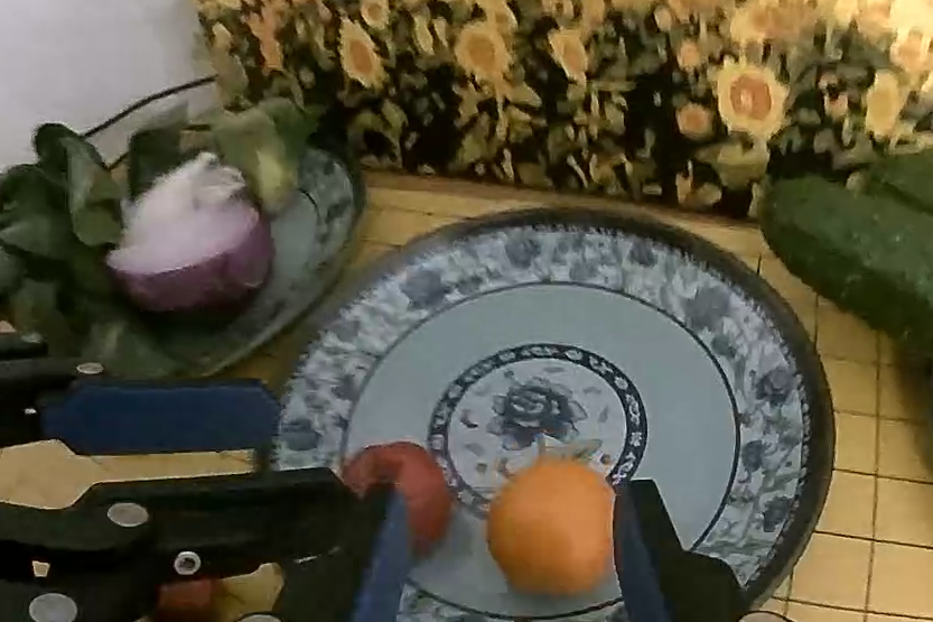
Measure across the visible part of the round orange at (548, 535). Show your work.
Actual size ≈ 3.6 cm
Edge pixels: (548, 595), (550, 456)
Size in pixels = √((550 − 548)² + (595 − 456)²) = 139 px
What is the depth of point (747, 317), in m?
0.222
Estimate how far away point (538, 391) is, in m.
0.224
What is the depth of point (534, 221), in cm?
26.2
